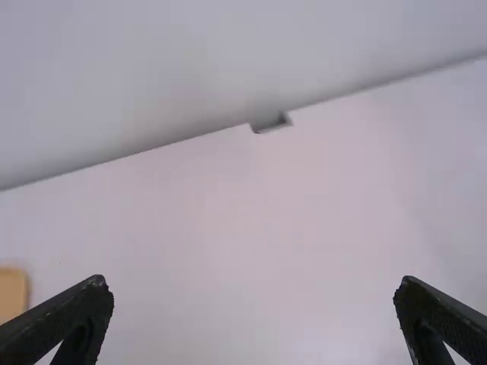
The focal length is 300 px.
Prompt: To center the gripper on the pale yellow block at pixel (12, 277), go left or right?
Response: left

Prompt: What forward distance along the tool axis separates the fingertips from the pale yellow block at pixel (12, 277)? Roughly is fine. Don't use digits.
Response: nineteen centimetres

